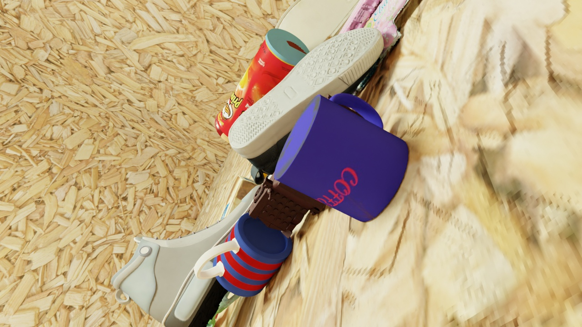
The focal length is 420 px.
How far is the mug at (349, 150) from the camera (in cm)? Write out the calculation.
Edge pixels: (293, 127), (402, 181)
Real size parallel to the image plane ≈ 10.5 cm
Apparent size = √((402 − 293)² + (181 − 127)²) = 122 px
Distance from the camera = focal length × real size ÷ apparent size = 420 × 10.5 ÷ 122 = 36.1 cm
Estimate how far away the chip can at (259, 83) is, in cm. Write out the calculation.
Edge pixels: (298, 38), (215, 128)
Real size parallel to the image plane ≈ 21.7 cm
Apparent size = √((298 − 215)² + (128 − 38)²) = 122 px
Distance from the camera = focal length × real size ÷ apparent size = 420 × 21.7 ÷ 122 = 74.7 cm
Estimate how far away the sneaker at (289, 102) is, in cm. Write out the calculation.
Edge pixels: (371, 28), (243, 157)
Real size parallel to the image plane ≈ 22.7 cm
Apparent size = √((371 − 243)² + (157 − 28)²) = 182 px
Distance from the camera = focal length × real size ÷ apparent size = 420 × 22.7 ÷ 182 = 52.4 cm
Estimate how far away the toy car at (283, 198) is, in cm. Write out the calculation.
Edge pixels: (367, 103), (264, 225)
Real size parallel to the image plane ≈ 17.8 cm
Apparent size = √((367 − 264)² + (225 − 103)²) = 160 px
Distance from the camera = focal length × real size ÷ apparent size = 420 × 17.8 ÷ 160 = 46.7 cm
